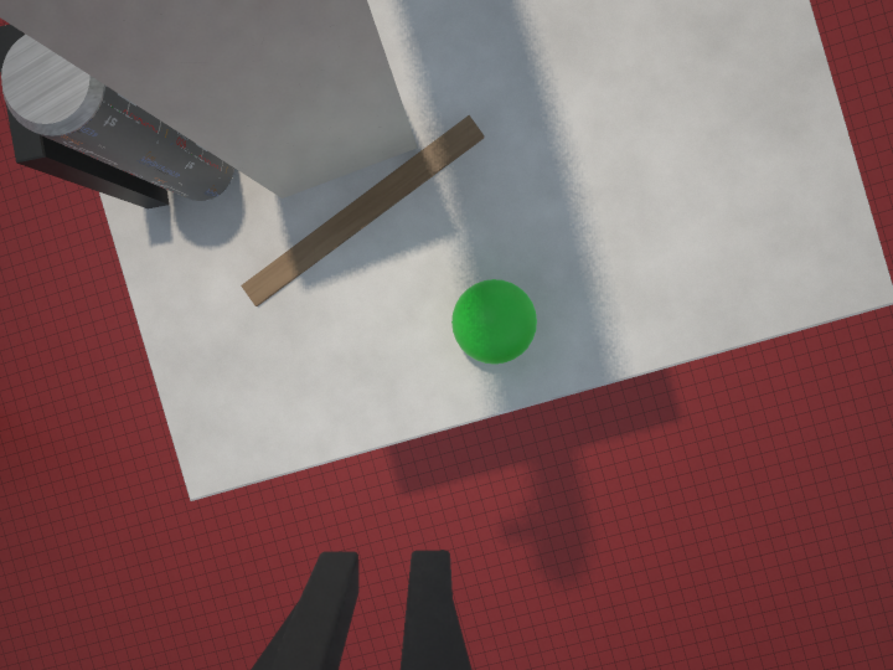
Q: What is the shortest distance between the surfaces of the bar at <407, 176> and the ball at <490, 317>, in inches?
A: 3
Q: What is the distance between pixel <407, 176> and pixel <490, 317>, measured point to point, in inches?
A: 5
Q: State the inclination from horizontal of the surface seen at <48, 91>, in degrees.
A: 0
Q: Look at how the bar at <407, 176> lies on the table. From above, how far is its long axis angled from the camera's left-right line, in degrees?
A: 36
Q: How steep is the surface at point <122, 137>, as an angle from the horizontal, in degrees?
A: 90
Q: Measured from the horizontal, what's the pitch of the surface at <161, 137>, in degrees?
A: 90
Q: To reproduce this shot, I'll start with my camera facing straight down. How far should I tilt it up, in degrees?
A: 4
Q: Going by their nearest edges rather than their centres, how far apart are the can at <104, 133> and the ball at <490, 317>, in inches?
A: 8
